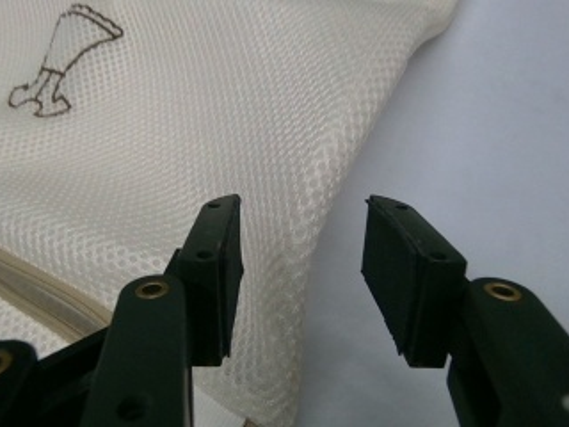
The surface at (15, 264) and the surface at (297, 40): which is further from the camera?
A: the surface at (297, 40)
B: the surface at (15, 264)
A
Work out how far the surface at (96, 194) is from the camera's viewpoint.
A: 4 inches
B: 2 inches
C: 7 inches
C
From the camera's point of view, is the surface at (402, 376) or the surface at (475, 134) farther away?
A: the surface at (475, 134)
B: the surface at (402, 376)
A
